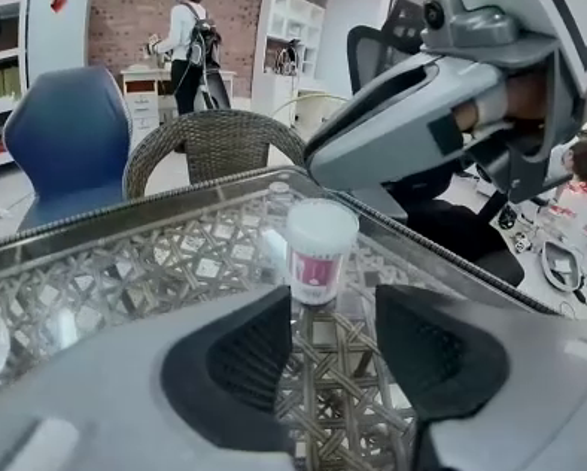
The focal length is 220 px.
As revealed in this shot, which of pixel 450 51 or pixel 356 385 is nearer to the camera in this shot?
pixel 450 51

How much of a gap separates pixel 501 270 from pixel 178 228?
727mm

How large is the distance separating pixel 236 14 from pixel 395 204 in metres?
3.423

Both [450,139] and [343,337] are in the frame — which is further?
[343,337]

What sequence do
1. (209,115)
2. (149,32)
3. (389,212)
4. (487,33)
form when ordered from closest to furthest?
(487,33) → (389,212) → (209,115) → (149,32)

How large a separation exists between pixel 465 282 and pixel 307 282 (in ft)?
0.652

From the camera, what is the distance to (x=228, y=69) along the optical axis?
2.574 m

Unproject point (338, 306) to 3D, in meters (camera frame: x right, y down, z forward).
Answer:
(0.044, 0.073, 0.228)

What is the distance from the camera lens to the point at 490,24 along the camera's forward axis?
0.160 ft

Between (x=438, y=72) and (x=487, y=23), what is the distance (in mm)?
38

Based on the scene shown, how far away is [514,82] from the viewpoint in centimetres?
5.8

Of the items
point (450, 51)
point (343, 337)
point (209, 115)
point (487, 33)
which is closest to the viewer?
point (487, 33)

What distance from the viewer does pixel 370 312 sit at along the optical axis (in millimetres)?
222

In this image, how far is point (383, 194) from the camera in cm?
40.1

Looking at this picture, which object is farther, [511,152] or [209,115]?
[209,115]

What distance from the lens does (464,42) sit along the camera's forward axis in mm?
67

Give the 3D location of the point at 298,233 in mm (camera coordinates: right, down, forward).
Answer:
(4, -1, 169)

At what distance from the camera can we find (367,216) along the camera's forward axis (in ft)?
1.083

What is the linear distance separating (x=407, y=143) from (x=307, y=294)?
16.0 centimetres

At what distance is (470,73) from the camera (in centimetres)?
6.3

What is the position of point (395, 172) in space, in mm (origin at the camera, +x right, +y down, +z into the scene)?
(49, -29, 97)

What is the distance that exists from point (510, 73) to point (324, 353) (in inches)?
9.25

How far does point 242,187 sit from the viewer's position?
367mm
